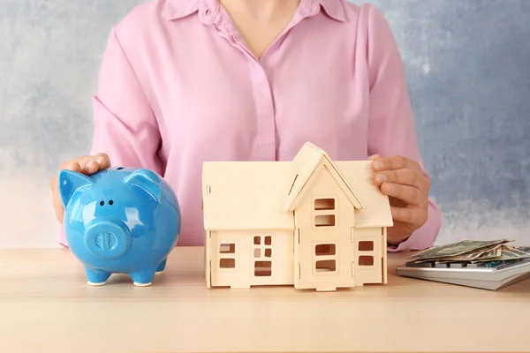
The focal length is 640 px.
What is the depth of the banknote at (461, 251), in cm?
84.2
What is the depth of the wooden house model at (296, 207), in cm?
77.3
